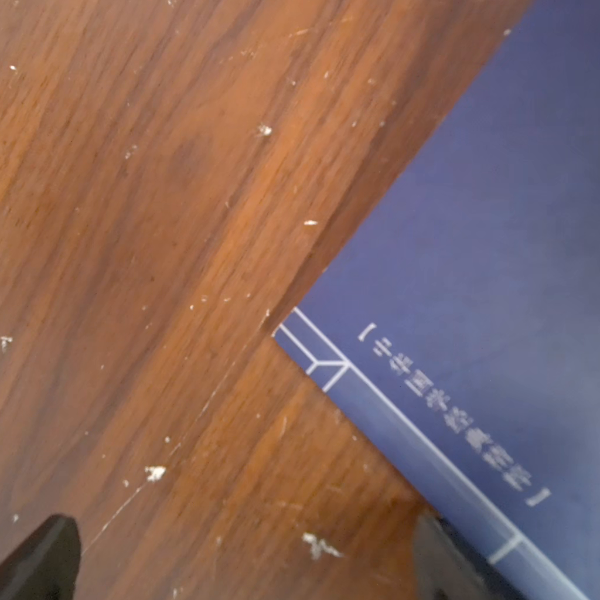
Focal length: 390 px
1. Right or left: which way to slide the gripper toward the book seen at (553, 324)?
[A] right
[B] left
A
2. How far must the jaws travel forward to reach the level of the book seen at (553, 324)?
1.0 cm
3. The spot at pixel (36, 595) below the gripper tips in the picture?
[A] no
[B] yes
B
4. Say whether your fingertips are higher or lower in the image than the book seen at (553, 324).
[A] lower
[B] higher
A
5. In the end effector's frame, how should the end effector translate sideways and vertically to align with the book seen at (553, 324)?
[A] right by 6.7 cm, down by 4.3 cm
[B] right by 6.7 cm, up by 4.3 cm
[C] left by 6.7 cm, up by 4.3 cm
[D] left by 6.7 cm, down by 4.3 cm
B
